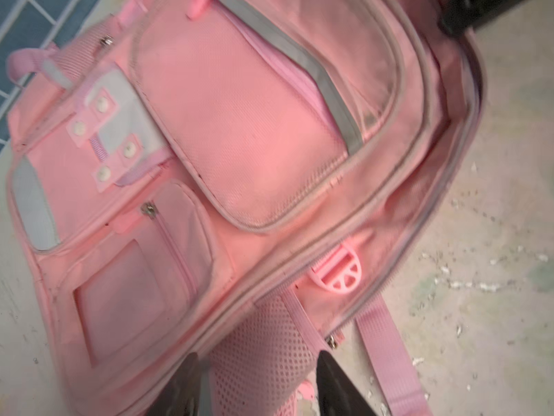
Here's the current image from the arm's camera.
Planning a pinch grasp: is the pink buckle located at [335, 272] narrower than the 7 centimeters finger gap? yes
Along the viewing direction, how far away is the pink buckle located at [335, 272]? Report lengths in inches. 5.6 inches
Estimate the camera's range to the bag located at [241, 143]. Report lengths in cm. 16.3 centimeters
